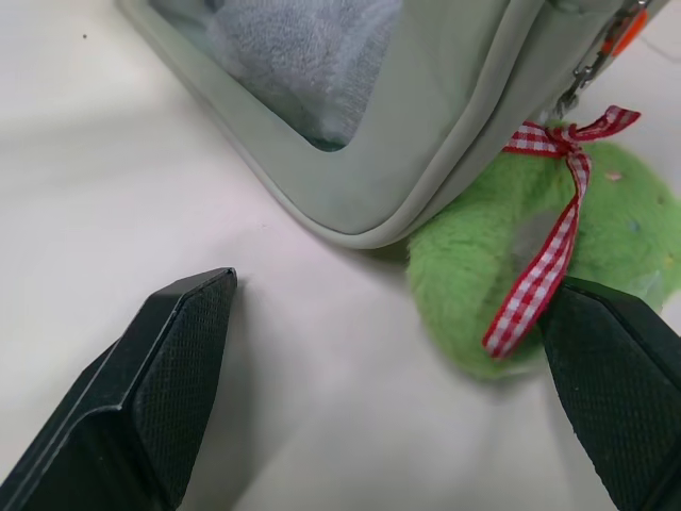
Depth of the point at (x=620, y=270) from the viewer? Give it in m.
It's 0.095 metres away.

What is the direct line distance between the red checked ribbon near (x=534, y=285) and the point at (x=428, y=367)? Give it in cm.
3.2 centimetres

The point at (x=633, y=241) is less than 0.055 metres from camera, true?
No.

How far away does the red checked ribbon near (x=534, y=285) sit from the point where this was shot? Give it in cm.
8.7 centimetres, roughly.

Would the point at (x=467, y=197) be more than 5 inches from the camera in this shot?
No.

